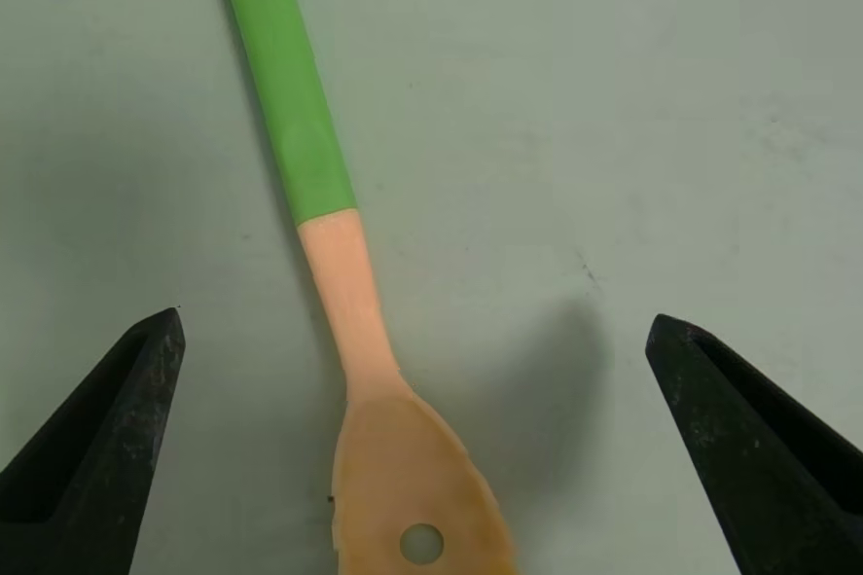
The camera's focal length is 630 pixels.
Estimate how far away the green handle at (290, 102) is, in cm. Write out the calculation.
Real size ≈ 1.4 cm
Edge pixels: (263, 111), (323, 93)
Size in pixels = √((323 - 263)² + (111 - 93)²) = 63 px
Distance from the camera = focal length × real size / size in pixels = 630 × 1.4 / 63 = 14.0 cm
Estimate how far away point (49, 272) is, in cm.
14.8
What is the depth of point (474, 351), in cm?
14.5
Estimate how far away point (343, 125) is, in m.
0.15
